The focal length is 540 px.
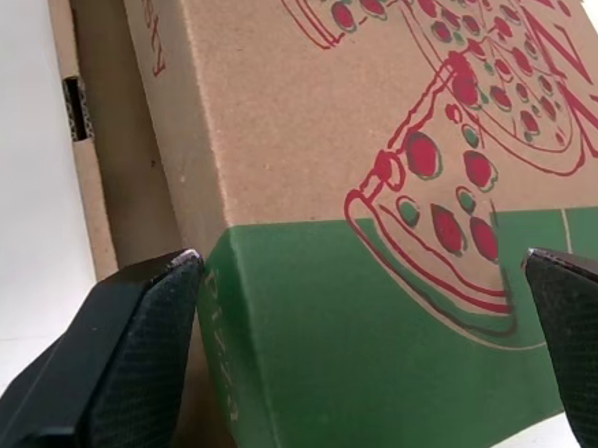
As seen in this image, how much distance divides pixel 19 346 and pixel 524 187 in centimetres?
14.8

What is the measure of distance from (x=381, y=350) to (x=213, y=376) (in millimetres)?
34

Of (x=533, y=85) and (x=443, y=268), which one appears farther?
(x=533, y=85)

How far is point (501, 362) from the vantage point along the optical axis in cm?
11.0

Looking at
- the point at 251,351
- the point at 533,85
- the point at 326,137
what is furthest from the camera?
the point at 533,85

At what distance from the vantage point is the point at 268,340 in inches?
3.32

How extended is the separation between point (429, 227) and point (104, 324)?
68 mm

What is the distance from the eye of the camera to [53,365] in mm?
66

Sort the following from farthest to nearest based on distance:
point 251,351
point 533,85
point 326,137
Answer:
point 533,85, point 326,137, point 251,351

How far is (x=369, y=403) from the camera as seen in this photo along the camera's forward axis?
9.0 centimetres

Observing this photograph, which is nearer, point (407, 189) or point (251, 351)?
point (251, 351)

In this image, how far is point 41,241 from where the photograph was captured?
0.17 meters

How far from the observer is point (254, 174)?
9.5 cm

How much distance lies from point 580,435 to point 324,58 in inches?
3.41

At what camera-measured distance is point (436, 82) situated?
13.6 centimetres

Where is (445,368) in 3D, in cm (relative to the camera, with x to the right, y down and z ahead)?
(2.8, 2.8, 10.1)

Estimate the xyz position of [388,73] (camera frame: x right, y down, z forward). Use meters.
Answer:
(0.021, -0.036, 0.127)

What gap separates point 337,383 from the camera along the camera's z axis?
0.09m

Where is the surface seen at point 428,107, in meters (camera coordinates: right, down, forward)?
(0.032, -0.029, 0.130)

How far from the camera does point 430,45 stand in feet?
0.47

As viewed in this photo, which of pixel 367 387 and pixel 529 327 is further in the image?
pixel 529 327

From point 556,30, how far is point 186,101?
6.62 inches

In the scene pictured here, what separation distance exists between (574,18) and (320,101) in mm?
174
